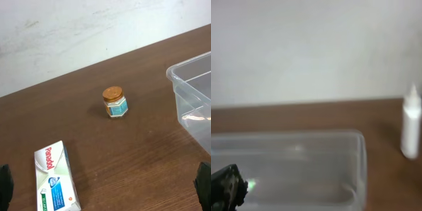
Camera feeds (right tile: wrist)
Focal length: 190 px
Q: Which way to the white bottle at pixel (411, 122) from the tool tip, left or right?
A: Right
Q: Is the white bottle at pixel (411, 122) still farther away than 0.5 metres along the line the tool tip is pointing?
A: Nope
